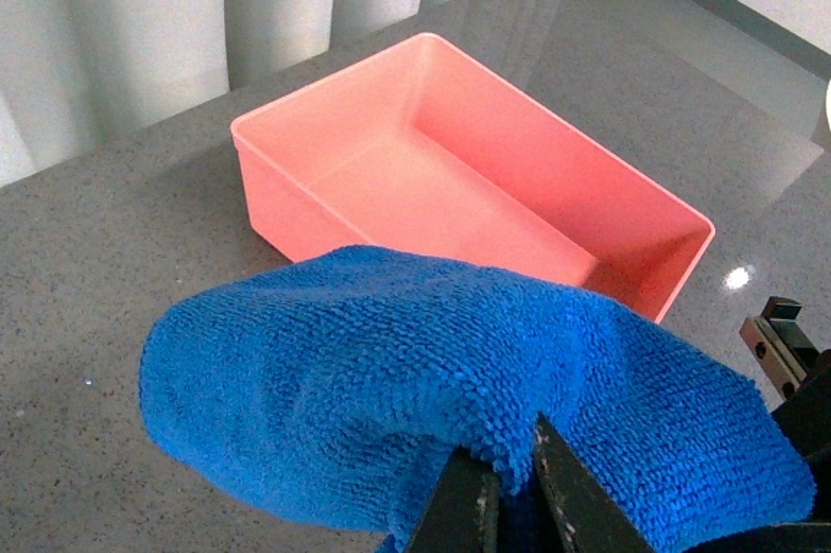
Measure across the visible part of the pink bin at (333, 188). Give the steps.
Real size: about 36.6 cm
Edges: (232, 126), (680, 199)
Apparent size = sqrt((680 - 232)^2 + (199 - 126)^2) = 454 px
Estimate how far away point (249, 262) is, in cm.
47.9
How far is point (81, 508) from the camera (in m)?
0.34
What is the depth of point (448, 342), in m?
0.10
